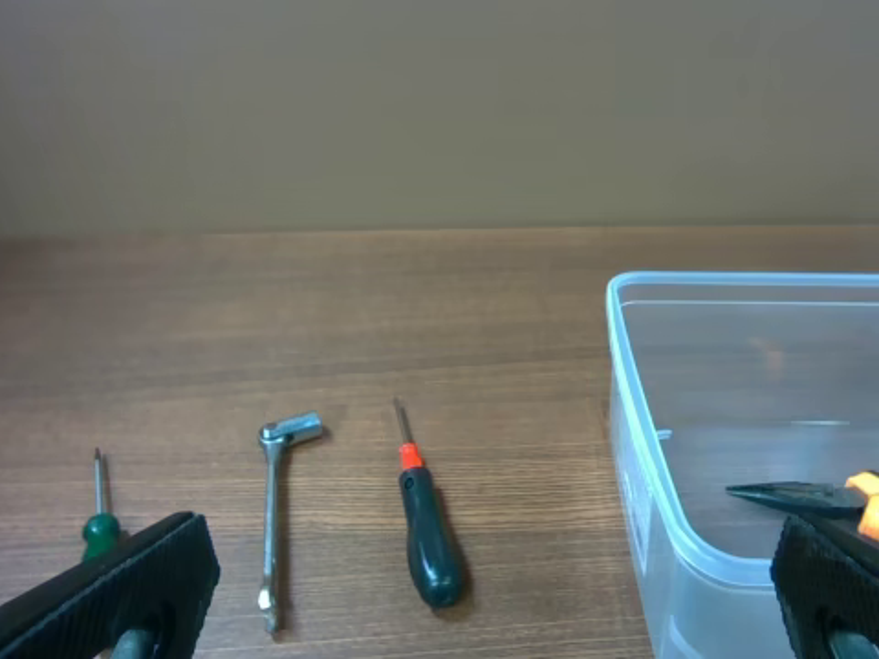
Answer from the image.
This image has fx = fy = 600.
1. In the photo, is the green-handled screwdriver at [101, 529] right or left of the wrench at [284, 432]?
Left
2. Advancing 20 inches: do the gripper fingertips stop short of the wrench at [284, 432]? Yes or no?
No
